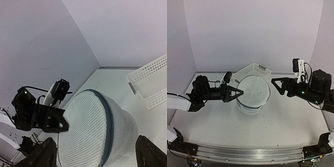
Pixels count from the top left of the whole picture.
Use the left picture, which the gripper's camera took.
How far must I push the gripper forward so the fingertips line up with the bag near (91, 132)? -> 5.4cm
